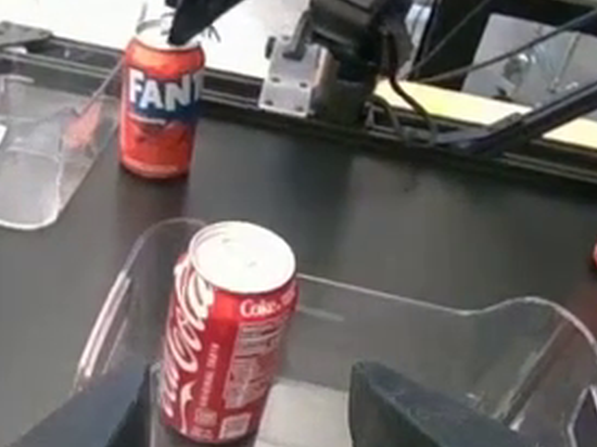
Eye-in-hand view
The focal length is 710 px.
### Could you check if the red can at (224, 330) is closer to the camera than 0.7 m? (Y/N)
Y.

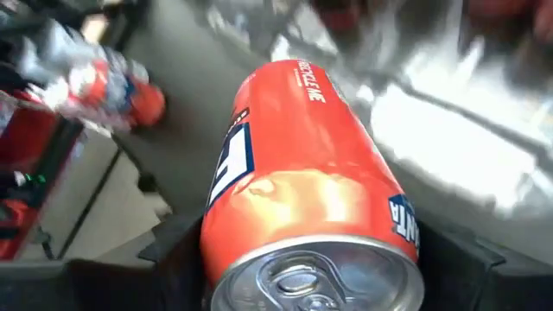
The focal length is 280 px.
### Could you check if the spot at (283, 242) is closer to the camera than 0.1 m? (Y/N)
Y.

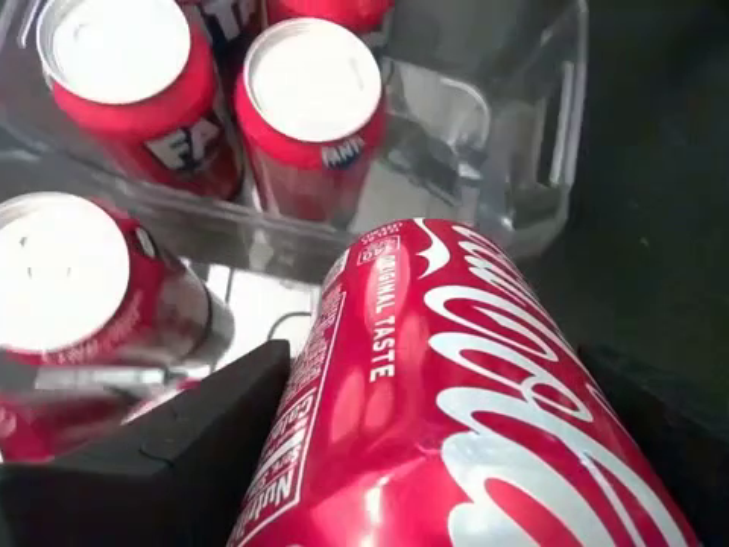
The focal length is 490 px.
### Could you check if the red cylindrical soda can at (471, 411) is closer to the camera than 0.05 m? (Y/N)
N.

